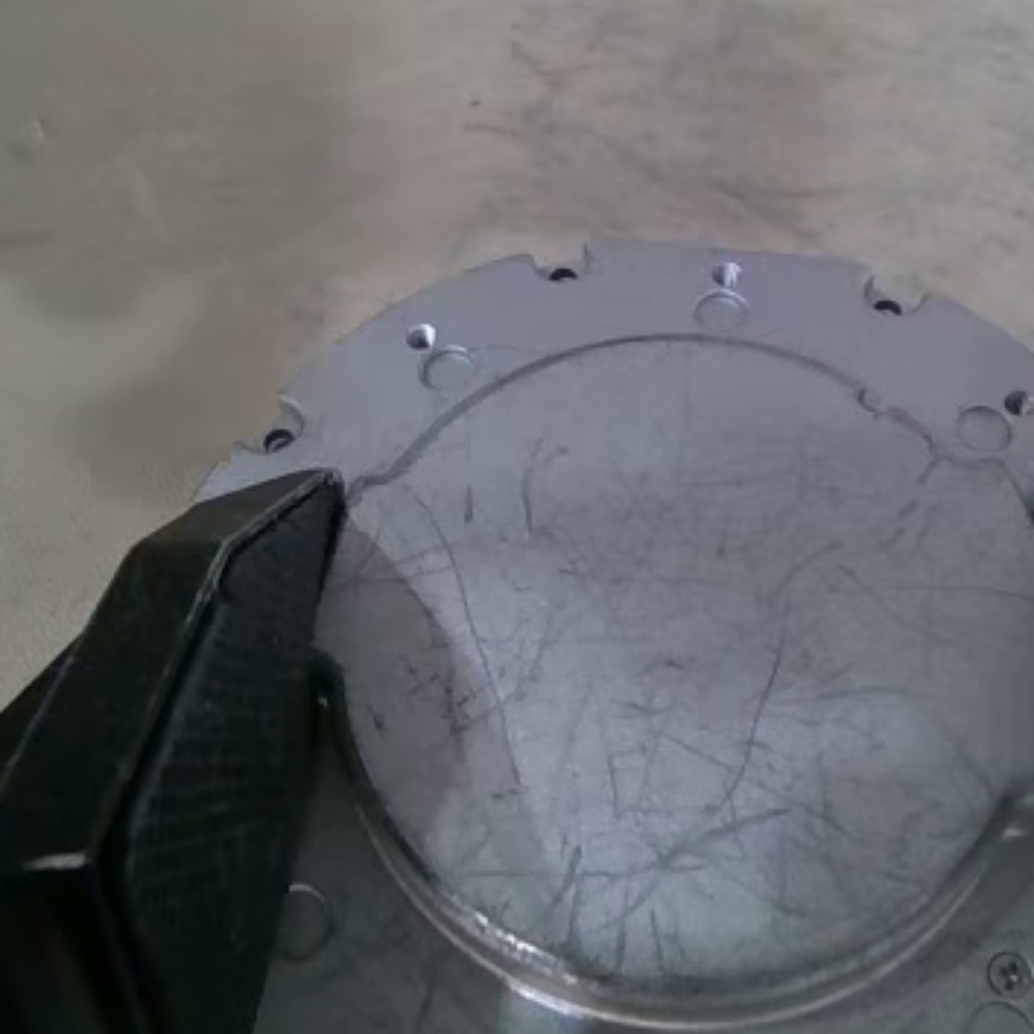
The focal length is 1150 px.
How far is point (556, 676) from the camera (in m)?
0.09
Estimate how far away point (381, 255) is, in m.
0.16
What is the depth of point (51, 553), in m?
0.14
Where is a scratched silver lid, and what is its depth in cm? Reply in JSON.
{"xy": [693, 611], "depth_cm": 9.2}
